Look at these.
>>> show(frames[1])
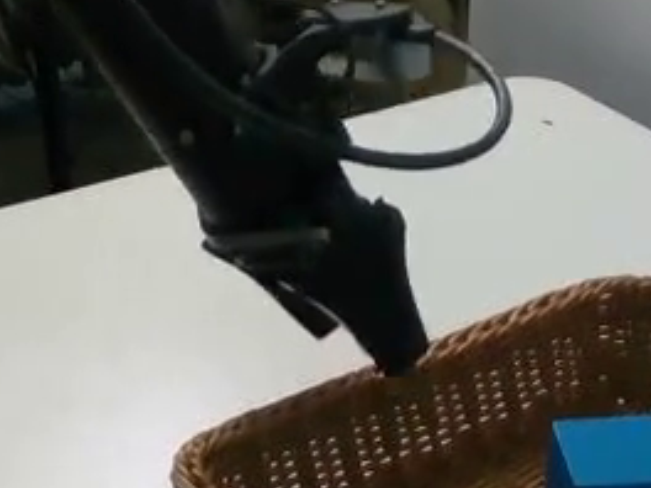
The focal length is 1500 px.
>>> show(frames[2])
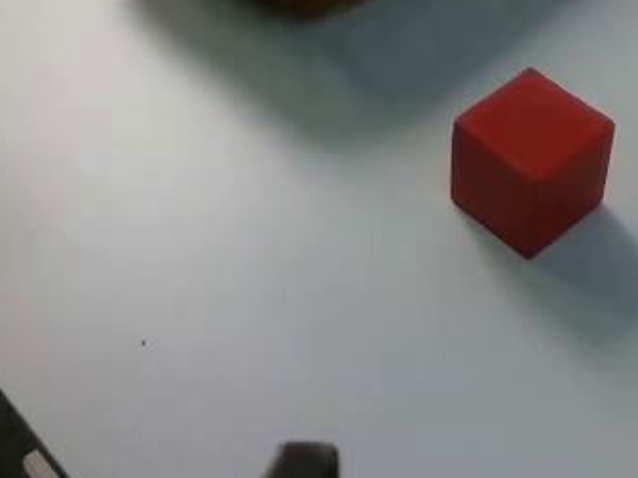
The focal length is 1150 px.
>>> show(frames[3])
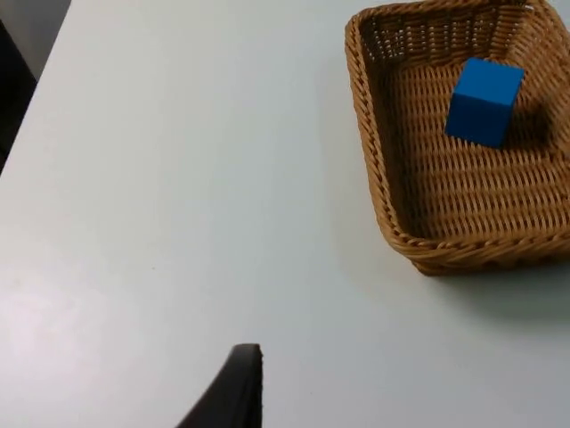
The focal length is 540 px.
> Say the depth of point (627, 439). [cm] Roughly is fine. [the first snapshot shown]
Point (627, 439) sits about 65 cm away.
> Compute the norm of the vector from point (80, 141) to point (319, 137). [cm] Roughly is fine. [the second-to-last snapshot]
I'd say 11 cm.
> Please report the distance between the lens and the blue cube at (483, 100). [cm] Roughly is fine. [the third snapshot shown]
46 cm from the camera.
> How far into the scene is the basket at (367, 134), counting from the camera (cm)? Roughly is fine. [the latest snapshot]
44 cm, roughly.
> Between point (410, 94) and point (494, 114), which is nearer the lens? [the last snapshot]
Pretty sure it's point (494, 114).
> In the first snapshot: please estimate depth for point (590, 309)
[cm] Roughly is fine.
About 76 cm.
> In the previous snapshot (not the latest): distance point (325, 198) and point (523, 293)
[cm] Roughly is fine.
approx 10 cm
